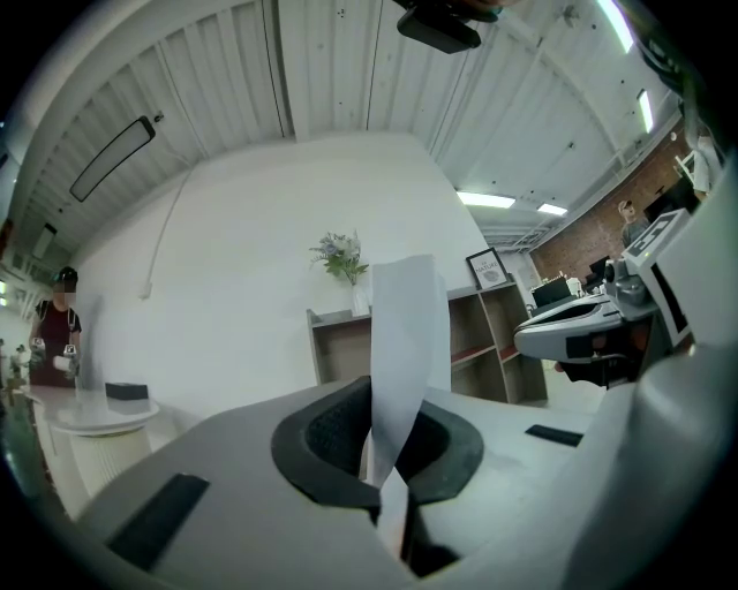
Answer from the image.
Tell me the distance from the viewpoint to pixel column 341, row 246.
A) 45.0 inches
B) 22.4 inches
B
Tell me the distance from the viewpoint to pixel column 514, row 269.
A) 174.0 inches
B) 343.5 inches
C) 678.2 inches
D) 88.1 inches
A
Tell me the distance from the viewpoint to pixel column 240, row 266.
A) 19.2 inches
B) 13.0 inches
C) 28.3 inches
C
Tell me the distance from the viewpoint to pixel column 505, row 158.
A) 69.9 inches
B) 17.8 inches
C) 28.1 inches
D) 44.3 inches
A
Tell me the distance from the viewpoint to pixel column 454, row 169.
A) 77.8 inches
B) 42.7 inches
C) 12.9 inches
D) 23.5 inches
A
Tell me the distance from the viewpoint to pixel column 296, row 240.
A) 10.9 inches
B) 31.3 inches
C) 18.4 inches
B
